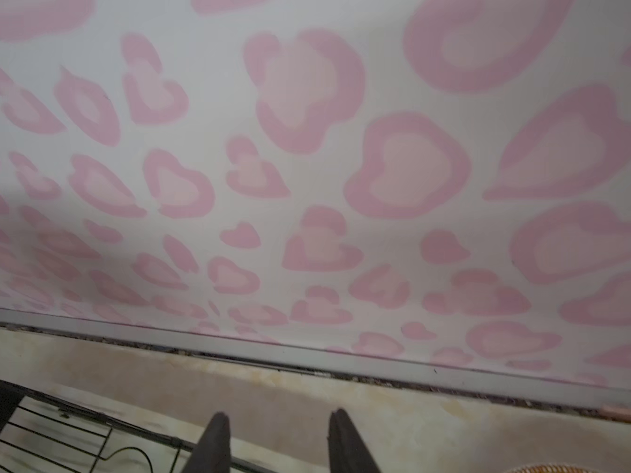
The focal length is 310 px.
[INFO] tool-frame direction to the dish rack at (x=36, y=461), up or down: Down
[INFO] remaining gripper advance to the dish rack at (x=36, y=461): 16.3 centimeters
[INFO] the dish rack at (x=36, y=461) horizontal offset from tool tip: Left 28.4 centimeters
